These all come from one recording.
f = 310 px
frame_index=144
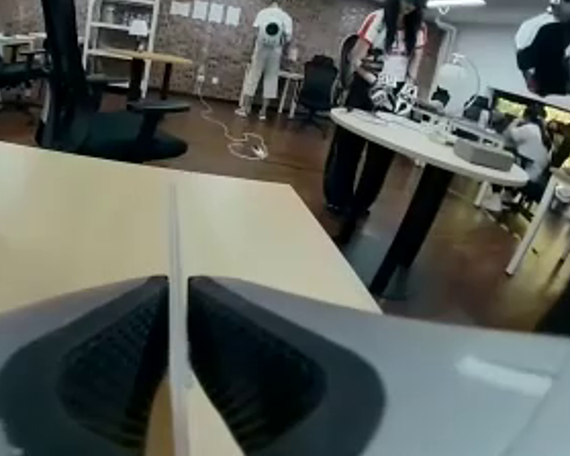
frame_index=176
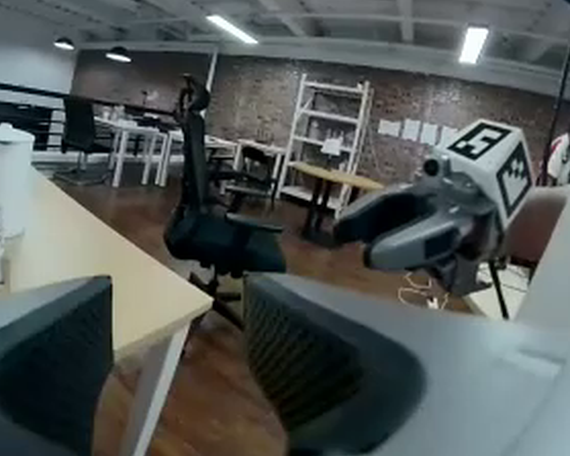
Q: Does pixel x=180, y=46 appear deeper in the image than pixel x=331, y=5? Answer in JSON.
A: {"answer": true}
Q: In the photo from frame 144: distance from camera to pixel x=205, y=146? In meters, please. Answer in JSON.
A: {"answer_m": 2.73}
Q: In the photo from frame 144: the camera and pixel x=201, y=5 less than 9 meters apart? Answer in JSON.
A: {"answer": true}
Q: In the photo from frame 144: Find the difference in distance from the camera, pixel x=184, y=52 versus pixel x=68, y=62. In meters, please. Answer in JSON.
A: {"answer_m": 3.16}
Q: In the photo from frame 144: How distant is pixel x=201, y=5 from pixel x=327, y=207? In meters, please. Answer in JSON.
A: {"answer_m": 3.49}
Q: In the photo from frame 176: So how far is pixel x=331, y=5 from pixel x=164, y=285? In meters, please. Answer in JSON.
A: {"answer_m": 4.14}
